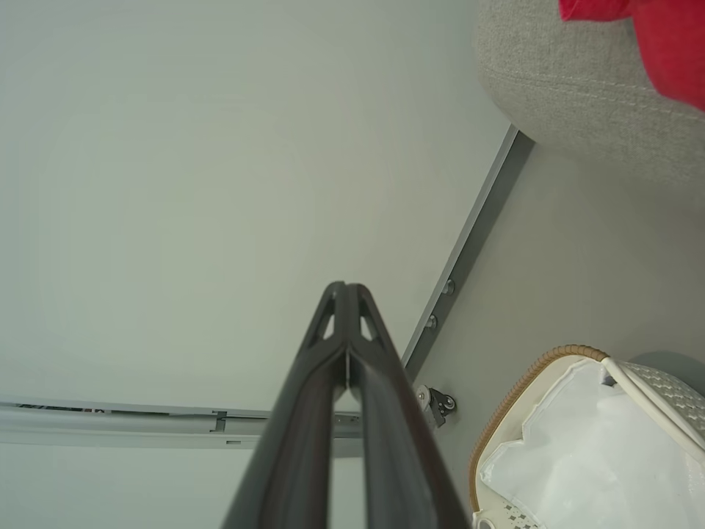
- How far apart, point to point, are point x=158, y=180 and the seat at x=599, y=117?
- 22.8 inches
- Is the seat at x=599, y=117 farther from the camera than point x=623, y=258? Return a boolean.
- false
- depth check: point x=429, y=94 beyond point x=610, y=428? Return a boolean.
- true
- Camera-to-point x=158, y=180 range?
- 22.1 inches
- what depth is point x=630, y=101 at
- 7.2 inches
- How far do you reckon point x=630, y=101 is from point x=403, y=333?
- 27.5 inches
